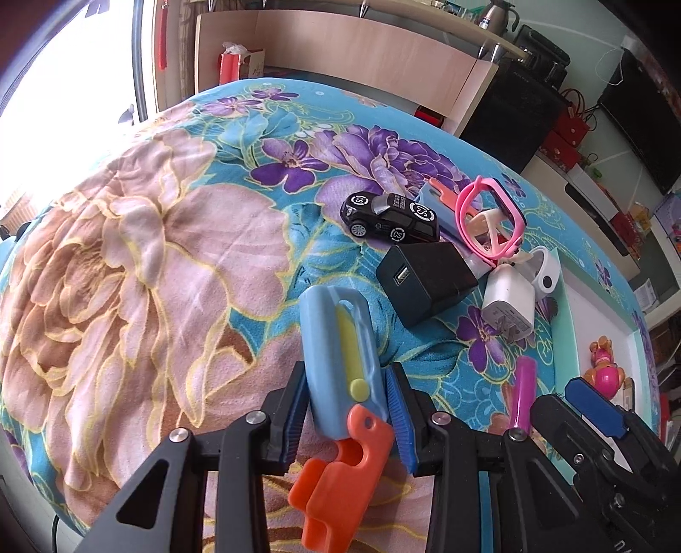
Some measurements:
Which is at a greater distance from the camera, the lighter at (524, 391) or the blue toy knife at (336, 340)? The lighter.
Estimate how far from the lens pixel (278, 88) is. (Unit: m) 0.292 m.
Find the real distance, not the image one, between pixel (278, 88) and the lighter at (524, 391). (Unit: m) 0.472 m.
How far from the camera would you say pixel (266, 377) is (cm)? 11.7 cm.
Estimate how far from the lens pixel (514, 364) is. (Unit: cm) 16.0 cm.
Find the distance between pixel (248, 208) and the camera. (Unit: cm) 16.2 cm.
